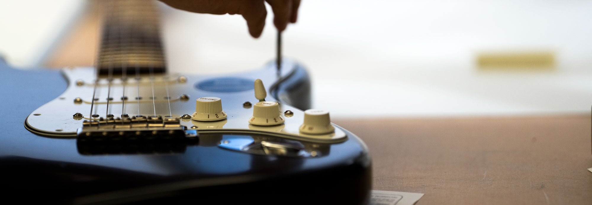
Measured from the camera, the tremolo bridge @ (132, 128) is 21.4 in away.
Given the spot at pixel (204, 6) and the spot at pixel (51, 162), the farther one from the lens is the spot at pixel (204, 6).
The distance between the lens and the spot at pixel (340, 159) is 19.6 in.
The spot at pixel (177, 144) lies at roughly 21.1 in from the camera.
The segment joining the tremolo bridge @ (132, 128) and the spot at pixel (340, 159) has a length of 5.8 in.
